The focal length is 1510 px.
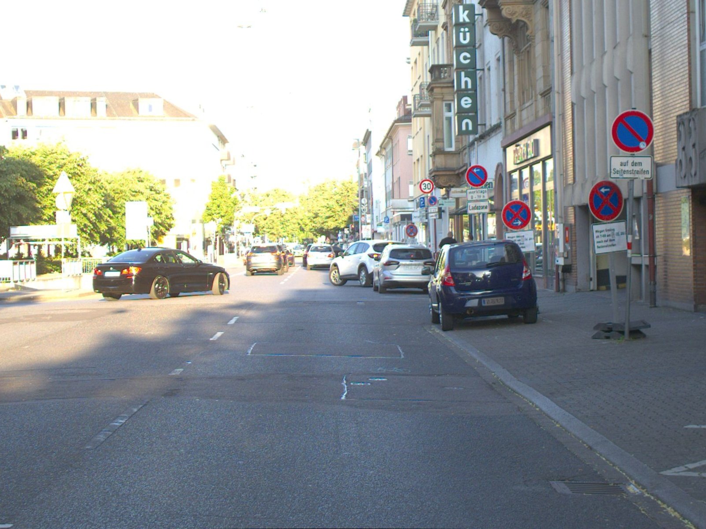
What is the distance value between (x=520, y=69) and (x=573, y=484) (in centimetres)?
4015

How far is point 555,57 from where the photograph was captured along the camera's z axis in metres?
41.6

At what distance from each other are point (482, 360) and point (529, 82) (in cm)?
2753

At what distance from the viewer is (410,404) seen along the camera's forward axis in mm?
14717

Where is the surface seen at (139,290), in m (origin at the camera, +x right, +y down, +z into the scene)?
(-5.96, 0.73, 42.16)

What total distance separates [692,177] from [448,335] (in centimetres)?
482

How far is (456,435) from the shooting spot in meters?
12.4

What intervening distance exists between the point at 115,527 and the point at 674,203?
68.8ft

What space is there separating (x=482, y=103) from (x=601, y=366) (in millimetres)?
37808

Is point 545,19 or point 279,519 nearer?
point 279,519

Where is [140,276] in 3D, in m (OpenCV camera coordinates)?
(-5.82, 0.33, 41.39)

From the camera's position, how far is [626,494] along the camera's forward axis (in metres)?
9.82

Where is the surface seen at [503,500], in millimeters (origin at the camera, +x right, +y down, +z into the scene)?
(922, 1441, 9306)

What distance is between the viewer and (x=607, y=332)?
75.9ft

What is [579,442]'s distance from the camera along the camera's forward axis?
1217cm

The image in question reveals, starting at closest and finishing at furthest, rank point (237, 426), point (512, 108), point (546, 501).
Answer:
point (546, 501) < point (237, 426) < point (512, 108)

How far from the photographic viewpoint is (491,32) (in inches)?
2232

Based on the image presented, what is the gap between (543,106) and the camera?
145ft

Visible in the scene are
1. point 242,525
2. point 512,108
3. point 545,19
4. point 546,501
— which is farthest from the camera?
point 512,108

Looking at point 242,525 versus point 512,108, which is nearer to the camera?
point 242,525

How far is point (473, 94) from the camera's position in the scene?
55076 millimetres

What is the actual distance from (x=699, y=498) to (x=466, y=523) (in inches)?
64.1

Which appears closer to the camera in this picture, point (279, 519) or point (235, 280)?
point (279, 519)
